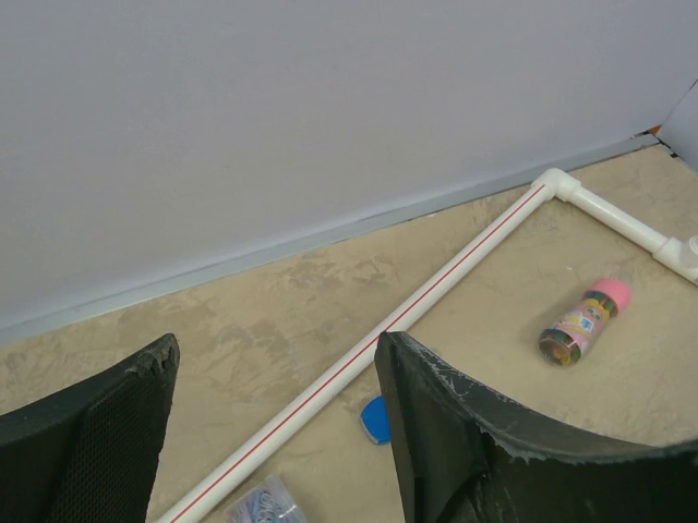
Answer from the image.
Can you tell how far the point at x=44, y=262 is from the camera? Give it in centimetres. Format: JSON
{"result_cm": 47.5}

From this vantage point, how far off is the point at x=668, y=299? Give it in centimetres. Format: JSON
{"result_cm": 59.7}

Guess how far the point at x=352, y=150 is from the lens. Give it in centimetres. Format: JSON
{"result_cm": 54.6}

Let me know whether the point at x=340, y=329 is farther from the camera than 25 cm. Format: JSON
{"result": true}

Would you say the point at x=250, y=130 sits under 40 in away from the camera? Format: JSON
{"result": true}

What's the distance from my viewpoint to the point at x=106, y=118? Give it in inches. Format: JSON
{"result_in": 15.3}

